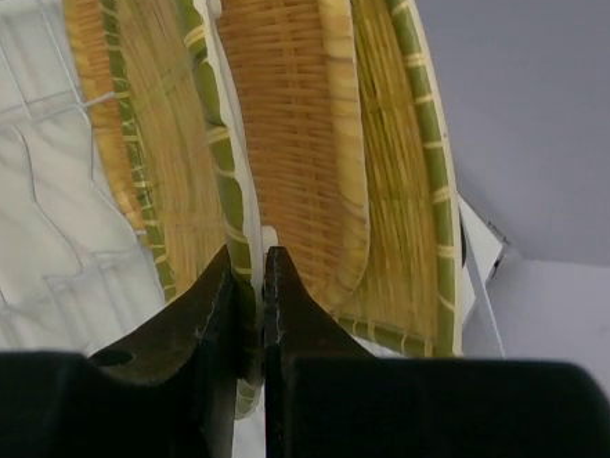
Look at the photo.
<question>What's the z-distance of the green-edged plate seen at (154, 108) from the camera? Use inches. Answer in JSON.</question>
<answer>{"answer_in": 8.2}</answer>
<question>distance from camera to point (266, 299)? Use inches. Answer in JSON.</question>
<answer>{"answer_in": 4.0}</answer>
<question>So how far is the green-edged plate seen at (154, 108) from point (266, 299)? Use inches. Answer in JSON.</question>
<answer>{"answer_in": 5.2}</answer>
<question>Give the depth of point (440, 253) relative to the camera. Use inches. Answer in JSON.</question>
<answer>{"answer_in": 8.1}</answer>
